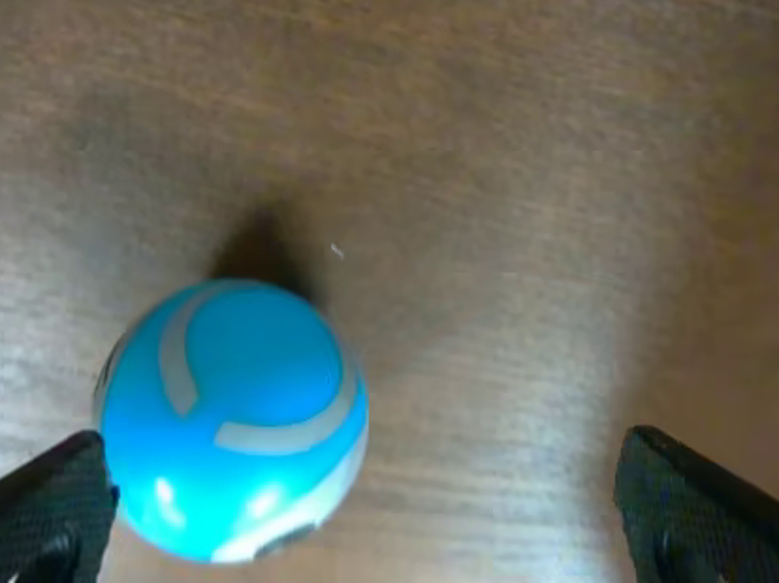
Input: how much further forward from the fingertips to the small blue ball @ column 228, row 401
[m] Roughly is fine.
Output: 0.02m.
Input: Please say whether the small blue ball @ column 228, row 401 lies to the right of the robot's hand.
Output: Nope.
